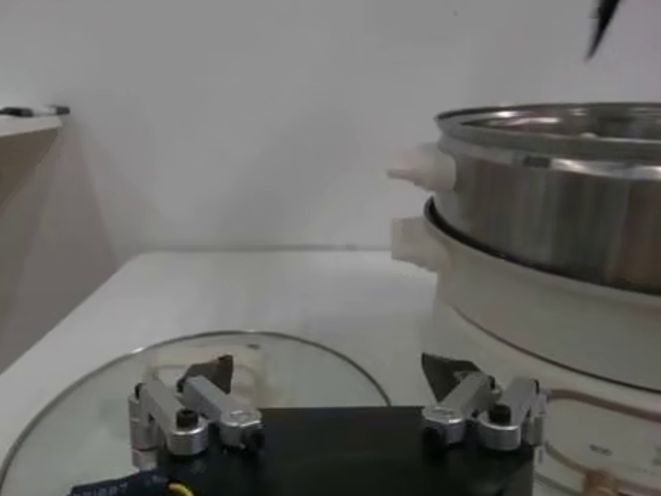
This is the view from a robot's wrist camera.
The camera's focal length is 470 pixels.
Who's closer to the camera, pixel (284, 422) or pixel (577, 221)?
Pixel (284, 422).
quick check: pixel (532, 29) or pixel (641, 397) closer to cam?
Pixel (641, 397).
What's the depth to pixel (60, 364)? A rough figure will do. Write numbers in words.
Forty-three centimetres.
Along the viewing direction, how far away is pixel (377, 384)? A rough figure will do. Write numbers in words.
Forty centimetres.
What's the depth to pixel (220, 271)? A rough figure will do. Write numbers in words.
Sixty-four centimetres.
